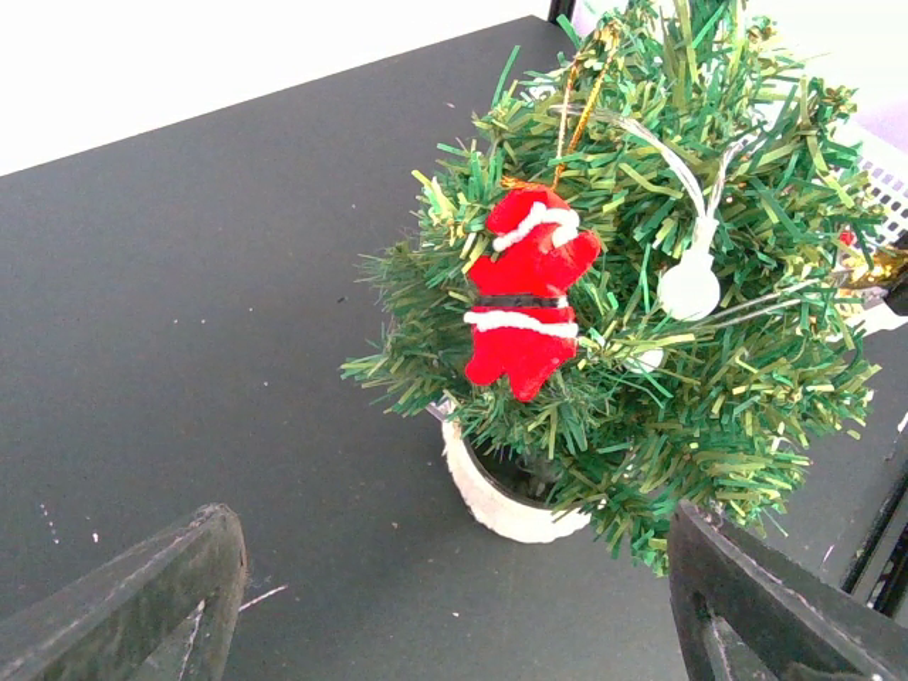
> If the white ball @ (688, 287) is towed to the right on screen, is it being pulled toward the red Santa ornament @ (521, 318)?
no
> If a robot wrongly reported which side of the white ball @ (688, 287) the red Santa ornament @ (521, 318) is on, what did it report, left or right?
right
